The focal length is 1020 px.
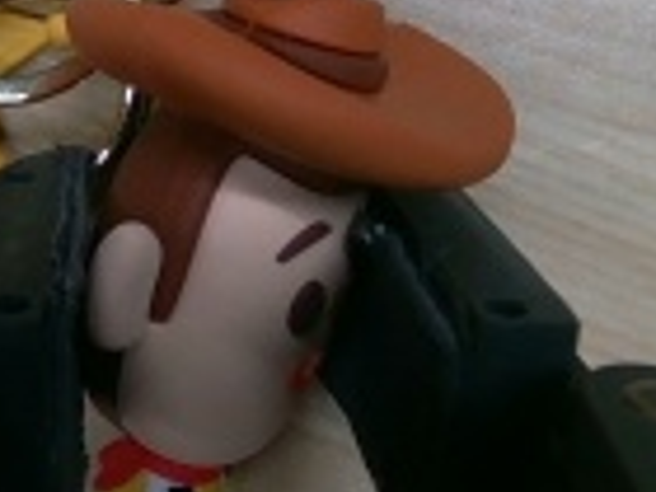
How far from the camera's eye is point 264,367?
0.280 feet

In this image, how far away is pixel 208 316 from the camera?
0.082 meters

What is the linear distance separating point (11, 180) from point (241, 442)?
0.101 ft

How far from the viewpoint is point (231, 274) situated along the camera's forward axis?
0.082 meters

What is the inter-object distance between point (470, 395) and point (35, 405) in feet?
0.102

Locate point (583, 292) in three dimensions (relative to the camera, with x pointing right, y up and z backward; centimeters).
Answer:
(2.7, -0.5, -12.1)

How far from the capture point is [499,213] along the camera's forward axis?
11.7cm

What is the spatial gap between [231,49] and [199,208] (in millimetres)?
13

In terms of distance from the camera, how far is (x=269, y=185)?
0.082 metres

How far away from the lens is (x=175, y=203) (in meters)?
0.081

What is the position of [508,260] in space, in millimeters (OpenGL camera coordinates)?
(13, -1, -82)

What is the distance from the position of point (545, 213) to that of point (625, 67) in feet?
0.058

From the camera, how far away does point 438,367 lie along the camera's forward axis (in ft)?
0.254

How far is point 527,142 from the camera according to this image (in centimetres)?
11.6

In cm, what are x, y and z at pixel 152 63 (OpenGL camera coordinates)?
(-1.3, 1.4, -7.4)

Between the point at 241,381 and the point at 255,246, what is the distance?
12 mm

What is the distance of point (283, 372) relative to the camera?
87 millimetres
